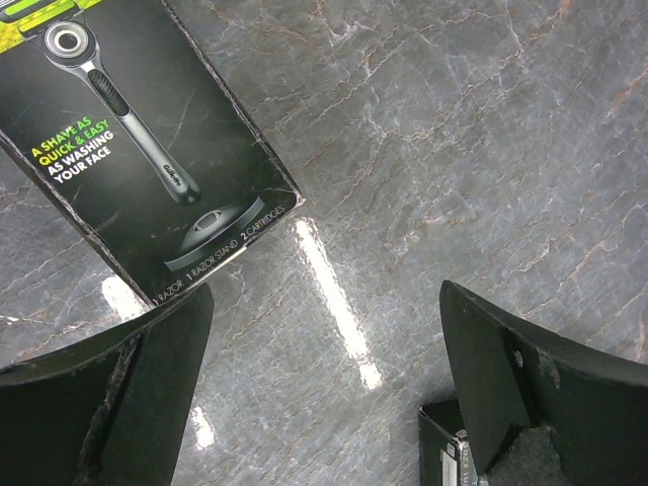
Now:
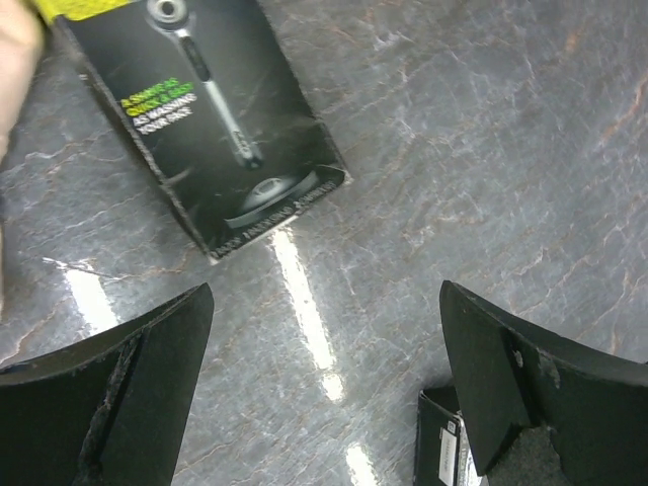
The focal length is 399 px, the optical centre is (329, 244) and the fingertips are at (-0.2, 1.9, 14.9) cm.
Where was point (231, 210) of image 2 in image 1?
[169, 251]
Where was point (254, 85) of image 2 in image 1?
[180, 111]
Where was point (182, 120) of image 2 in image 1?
[102, 162]
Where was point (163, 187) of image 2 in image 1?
[90, 237]
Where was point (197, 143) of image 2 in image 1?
[123, 183]
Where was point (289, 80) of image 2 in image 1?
[219, 100]
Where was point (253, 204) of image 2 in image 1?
[194, 241]
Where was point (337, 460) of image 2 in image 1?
out of view
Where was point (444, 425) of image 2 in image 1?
[444, 447]
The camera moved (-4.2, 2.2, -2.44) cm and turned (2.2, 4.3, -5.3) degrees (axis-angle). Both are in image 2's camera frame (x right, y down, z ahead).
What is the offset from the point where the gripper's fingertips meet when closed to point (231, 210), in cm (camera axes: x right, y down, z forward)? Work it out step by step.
Same point in image 1: (169, 251)
Lens distortion: small
Without the rotation = (169, 251) rotated by (-2.2, -4.3, 5.3) degrees = (132, 250)
Disparity in x = 132 − 231 = -99 px
Pixels from centre = 132 − 329 = -197 px
Depth = (focal length × move right − pixels from centre × move ahead) ÷ disparity = (399 × (-4.2) − (-197) × (-2.44)) ÷ (-99) = (-1675.8 − 480.68) ÷ (-99) = -2156.48 ÷ (-99) = 21.8 cm
Right of the camera = (x − centre x) × depth ÷ focal length = (231 − 329) × 21.8 ÷ 399 = -5.4 cm
Down from the camera = (y − centre y) × depth ÷ focal length = (210 − 244) × 21.8 ÷ 399 = -1.9 cm
Offset = (right, down, depth) − fingertips = (-5.4, -1.9, 21.8) − (-0.2, 1.9, 14.9) = (-5.2, -3.8, 6.9) cm
Would the fingertips close on that exact spot? no
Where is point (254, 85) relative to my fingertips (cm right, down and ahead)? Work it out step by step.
Same point in image 1: (180, 111)
Lens distortion: small
Without the rotation = (180, 111) rotated by (-2.2, -4.3, 5.3) degrees = (160, 109)
Disparity in x = 160 − 254 = -94 px
Pixels from centre = 160 − 329 = -169 px
Depth = (focal length × move right − pixels from centre × move ahead) ÷ disparity = (399 × (-4.2) − (-169) × (-2.44)) ÷ (-94) = (-1675.8 − 412.36) ÷ (-94) = -2088.16 ÷ (-94) = 22.2 cm
Right of the camera = (x − centre x) × depth ÷ focal length = (254 − 329) × 22.2 ÷ 399 = -4.2 cm
Down from the camera = (y − centre y) × depth ÷ focal length = (85 − 244) × 22.2 ÷ 399 = -8.8 cm
Offset = (right, down, depth) − fingertips = (-4.2, -8.8, 22.2) − (-0.2, 1.9, 14.9) = (-4.0, -10.7, 7.3) cm
Would the fingertips close on that exact spot? no
